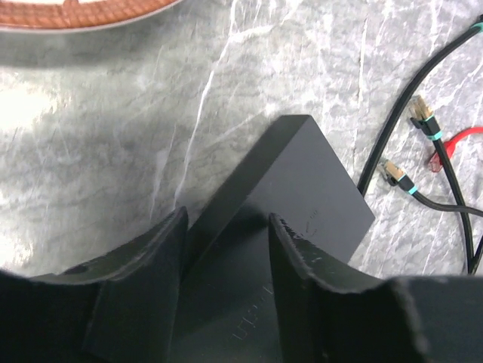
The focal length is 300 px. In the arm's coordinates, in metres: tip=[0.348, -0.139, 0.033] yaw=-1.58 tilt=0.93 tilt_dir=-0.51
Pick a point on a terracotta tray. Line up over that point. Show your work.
Terracotta tray: pixel (27, 15)
Where the gripper would land: (228, 218)
Gap right in the image ≈ -0.079 m
Gap up in the image ≈ 0.072 m
Image right, in the arm's axes = (cos(yaw), sin(yaw)) = (cos(-1.58), sin(-1.58)) = (-0.009, -1.000)
Image up, in the arm's axes = (-sin(yaw), cos(yaw)) = (1.000, -0.009)
Move = gap right × image right + gap up × image up = -0.079 × (-0.009, -1.000) + 0.072 × (1.000, -0.009) = (0.073, 0.078) m
Target = tip + move = (0.348, -0.139) + (0.073, 0.078) = (0.421, -0.061) m
Length of the move = √(0.073² + 0.078²) = 0.107 m
Lined up before the move (within 0.02 m)? 0.107 ≥ 0.02, so no
